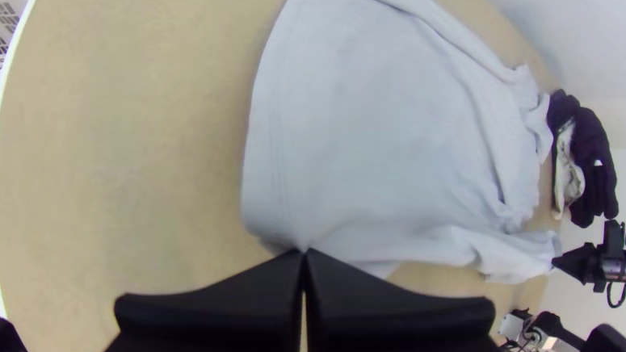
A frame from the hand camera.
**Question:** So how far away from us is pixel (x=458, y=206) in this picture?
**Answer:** 34.5 centimeters or so.

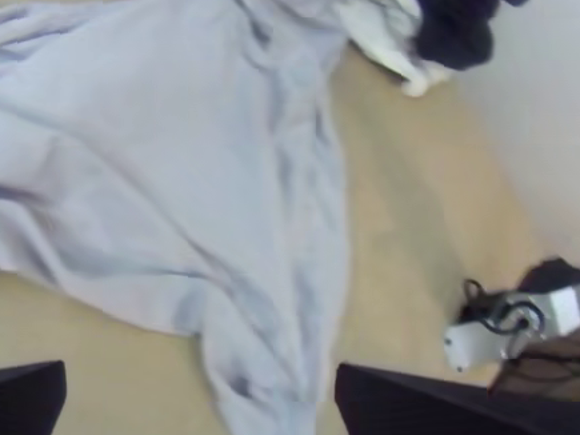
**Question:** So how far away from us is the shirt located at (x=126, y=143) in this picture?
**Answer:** 34.9 centimeters or so.

